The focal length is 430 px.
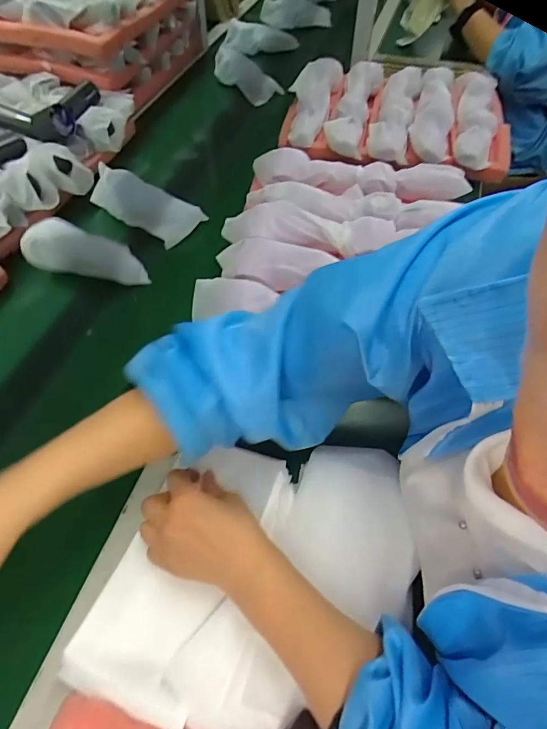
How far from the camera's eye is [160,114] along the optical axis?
1074 mm

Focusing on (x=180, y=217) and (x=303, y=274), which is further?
(x=180, y=217)

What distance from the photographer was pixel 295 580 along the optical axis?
0.355 meters

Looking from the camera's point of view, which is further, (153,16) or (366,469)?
(153,16)

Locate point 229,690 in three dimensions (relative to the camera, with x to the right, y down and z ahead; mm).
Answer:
(-34, 256, 338)

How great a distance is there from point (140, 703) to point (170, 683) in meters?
0.028

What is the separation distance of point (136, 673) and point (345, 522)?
0.735 feet

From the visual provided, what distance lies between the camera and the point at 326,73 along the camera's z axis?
980 mm

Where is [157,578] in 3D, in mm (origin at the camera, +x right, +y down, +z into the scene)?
(-107, 198, 399)

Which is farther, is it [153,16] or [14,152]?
[153,16]

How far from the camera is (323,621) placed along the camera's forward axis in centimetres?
33.9

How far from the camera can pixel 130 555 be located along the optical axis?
15.95 inches

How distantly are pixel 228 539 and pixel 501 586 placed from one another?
0.206 m

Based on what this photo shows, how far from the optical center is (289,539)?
1.417 feet

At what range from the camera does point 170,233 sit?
725 mm

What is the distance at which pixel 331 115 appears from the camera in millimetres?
918

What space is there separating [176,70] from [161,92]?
98mm

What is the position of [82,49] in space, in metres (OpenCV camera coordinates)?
(-0.376, -0.620, 0.852)

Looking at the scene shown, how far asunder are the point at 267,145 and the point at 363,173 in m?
0.564

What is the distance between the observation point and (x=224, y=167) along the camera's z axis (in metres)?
1.170

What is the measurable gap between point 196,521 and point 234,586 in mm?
59

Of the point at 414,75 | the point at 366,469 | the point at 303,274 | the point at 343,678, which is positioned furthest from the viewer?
the point at 414,75

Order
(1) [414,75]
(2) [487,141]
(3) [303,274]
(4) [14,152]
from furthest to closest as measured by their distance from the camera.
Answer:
(1) [414,75] > (2) [487,141] > (4) [14,152] > (3) [303,274]
